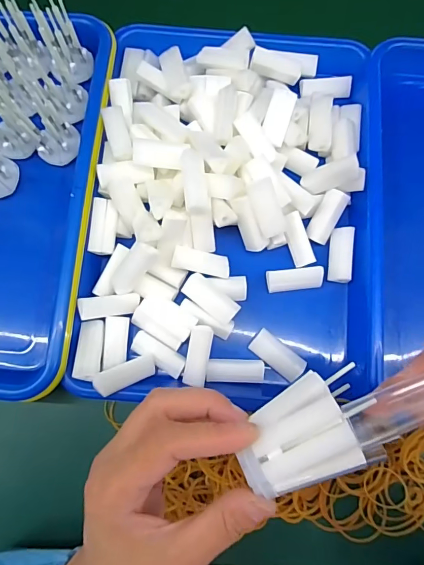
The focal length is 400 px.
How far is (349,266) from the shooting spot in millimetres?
330

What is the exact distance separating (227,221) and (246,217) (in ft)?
0.05

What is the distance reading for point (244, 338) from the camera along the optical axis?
33.0cm

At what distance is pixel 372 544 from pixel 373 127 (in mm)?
336

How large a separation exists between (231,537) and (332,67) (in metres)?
0.38

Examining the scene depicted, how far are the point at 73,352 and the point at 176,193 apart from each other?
0.485ft

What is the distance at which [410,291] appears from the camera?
1.128 feet

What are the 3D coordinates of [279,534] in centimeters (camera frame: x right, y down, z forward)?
(5.4, 20.1, 31.9)

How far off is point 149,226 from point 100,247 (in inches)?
2.05

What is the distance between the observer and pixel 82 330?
1.025 feet

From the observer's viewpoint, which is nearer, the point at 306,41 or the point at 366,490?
the point at 366,490

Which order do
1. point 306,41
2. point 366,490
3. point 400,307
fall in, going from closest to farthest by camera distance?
point 366,490, point 400,307, point 306,41

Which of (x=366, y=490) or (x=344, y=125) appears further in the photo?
(x=344, y=125)

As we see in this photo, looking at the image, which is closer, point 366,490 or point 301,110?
point 366,490

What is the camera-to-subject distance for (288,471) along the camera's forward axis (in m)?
0.18

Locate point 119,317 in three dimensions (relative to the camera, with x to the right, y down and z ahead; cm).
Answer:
(-7.4, 2.8, 31.9)

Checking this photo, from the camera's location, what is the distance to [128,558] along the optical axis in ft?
0.61

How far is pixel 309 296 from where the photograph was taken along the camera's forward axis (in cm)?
33.8

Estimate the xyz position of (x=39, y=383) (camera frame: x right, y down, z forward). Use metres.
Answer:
(-0.123, 0.072, 0.286)

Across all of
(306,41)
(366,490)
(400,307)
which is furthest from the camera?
(306,41)

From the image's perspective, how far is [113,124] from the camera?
0.34m

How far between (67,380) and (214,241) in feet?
0.51

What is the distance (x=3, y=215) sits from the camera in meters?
0.34
